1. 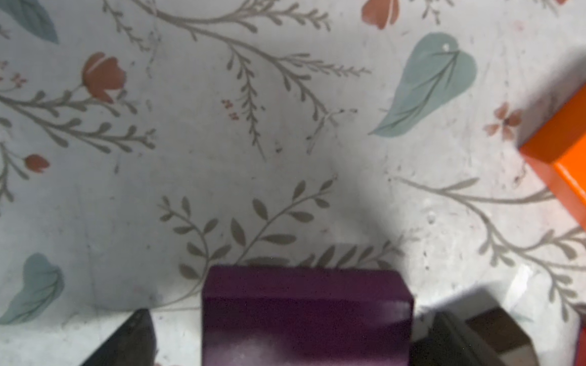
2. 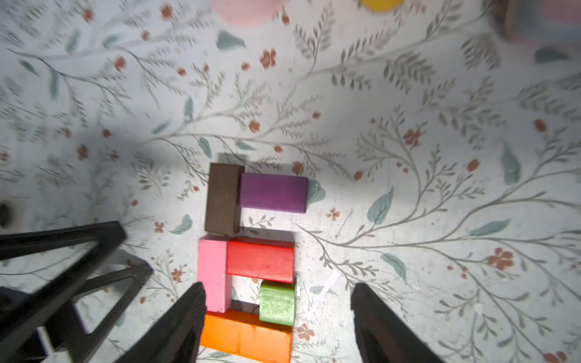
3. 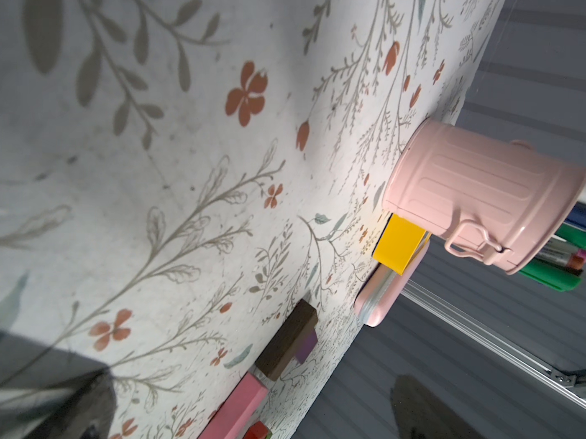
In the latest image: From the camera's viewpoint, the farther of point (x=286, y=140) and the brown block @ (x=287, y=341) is the brown block @ (x=287, y=341).
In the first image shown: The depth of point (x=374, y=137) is 0.10 meters.
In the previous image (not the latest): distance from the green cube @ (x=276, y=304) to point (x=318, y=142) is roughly 0.14 meters
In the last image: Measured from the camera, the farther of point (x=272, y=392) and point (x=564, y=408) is point (x=564, y=408).
